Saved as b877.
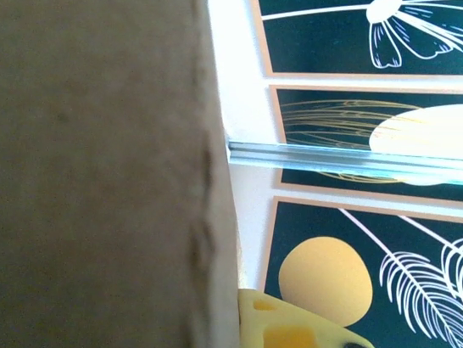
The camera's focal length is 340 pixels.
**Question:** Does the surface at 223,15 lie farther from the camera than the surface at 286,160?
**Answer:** No.

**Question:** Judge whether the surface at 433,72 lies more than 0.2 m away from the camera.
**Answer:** Yes.

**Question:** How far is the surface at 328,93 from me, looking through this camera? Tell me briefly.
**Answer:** The depth is 0.535 m.

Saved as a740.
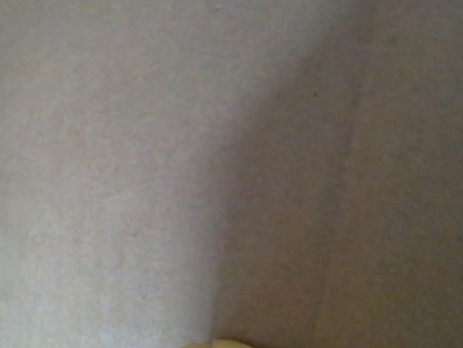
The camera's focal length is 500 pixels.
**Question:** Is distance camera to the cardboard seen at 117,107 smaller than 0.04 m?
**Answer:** No.

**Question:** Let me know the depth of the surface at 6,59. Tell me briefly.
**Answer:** Depth: 0.116 m.

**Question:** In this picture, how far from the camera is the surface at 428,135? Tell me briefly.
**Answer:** Approximately 0.068 m.

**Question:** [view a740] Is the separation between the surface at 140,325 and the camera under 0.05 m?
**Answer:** No.

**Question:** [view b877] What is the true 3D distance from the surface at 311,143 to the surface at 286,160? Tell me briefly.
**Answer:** It comes to 0.071 m.

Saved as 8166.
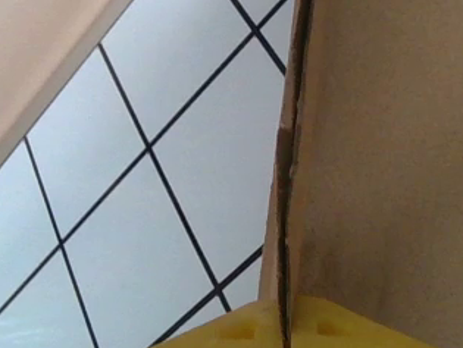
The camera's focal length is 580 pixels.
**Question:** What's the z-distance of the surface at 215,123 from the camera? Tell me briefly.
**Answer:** 0.329 m from the camera.

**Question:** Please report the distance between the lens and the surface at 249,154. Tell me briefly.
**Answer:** 0.311 m, roughly.

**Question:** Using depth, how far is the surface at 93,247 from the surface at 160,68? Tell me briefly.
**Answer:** Just about 0.122 m.

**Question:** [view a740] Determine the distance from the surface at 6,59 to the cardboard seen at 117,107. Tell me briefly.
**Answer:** About 0.038 m apart.

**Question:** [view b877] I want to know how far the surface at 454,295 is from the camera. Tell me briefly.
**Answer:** The camera is 0.610 m from the surface at 454,295.

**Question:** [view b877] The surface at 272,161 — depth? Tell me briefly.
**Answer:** 0.762 m, roughly.

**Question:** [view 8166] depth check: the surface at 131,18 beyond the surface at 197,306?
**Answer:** Yes.

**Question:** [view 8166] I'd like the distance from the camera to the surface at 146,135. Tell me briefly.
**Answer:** 0.364 m or so.

